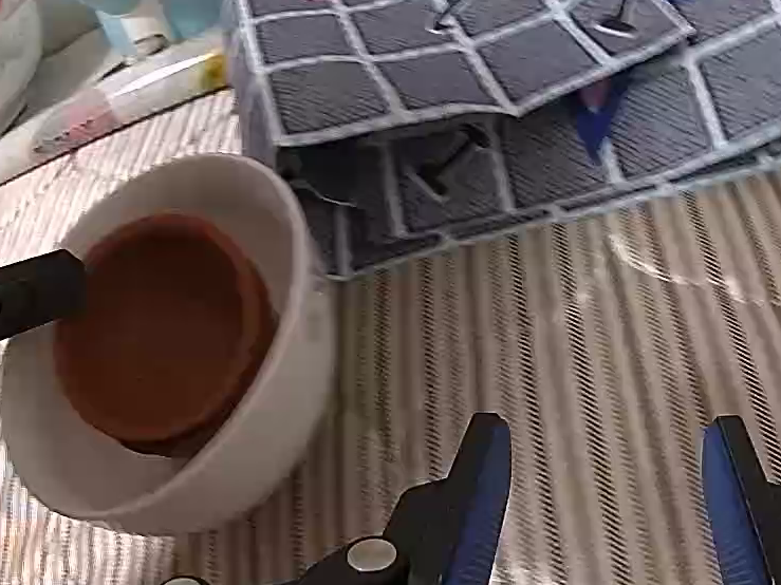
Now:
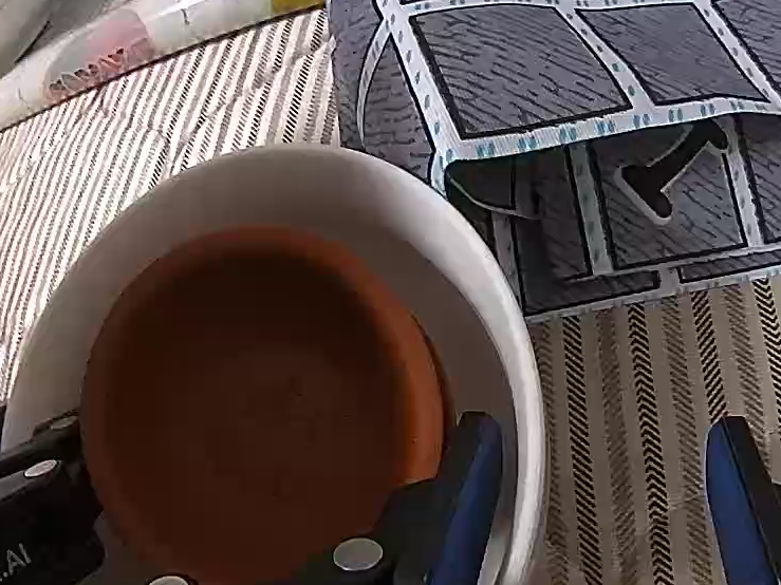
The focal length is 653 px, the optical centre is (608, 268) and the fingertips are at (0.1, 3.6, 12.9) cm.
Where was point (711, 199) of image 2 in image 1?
[477, 182]
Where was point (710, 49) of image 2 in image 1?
[462, 76]
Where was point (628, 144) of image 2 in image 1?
[416, 147]
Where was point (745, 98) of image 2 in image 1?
[477, 103]
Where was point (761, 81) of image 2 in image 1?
[496, 92]
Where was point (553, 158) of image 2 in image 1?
[365, 161]
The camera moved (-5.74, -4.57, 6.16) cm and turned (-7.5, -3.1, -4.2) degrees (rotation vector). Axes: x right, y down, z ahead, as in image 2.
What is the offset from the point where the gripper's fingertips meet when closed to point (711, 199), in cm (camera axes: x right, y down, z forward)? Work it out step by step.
Match in image 1: (477, 182)
Lens distortion: small
With the camera's turn undone = (477, 182) rotated by (7.5, 3.1, 4.2) degrees = (520, 86)
Shift in x = 520 - 711 = -191 px
Pixels from centre = 520 - 608 = -88 px
Depth = (focal length · move right - pixels from centre · move ahead) / shift = (653 · (-5.74) - (-88) · 6.16) / (-191) = (-3748.22 - (-542.08)) / (-191) = -3206.14 / (-191) = 16.8 cm
Right of the camera = (x - centre x) · depth / focal length = (711 - 608) · 16.8 / 653 = 2.6 cm
Down from the camera = (y - centre y) · depth / focal length = (199 - 268) · 16.8 / 653 = -1.8 cm
From the fingertips = (right, down, depth) - fingertips = (2.6, -1.8, 16.8) - (0.1, 3.6, 12.9) = (2.5, -5.4, 3.9) cm
If I closed now, would that point be between the fingertips? no
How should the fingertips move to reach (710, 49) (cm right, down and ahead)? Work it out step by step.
Match in image 1: (462, 76)
Lens distortion: small
With the camera's turn undone = (462, 76) rotated by (7.5, 3.1, 4.2) degrees = (511, -28)
Shift in x = 511 - 710 = -199 px
Pixels from centre = 511 - 608 = -97 px
Depth = (focal length · move right - pixels from centre · move ahead) / shift = (653 · (-5.74) - (-97) · 6.16) / (-199) = (-3748.22 - (-597.52)) / (-199) = -3150.7 / (-199) = 15.8 cm
Right of the camera ≈ 2.6 cm
Down from the camera ≈ -5.6 cm
From the fingertips = (right, down, depth) - fingertips = (2.6, -5.6, 15.8) - (0.1, 3.6, 12.9) = (2.5, -9.2, 2.9) cm
If I closed now, would that point be between the fingertips? no
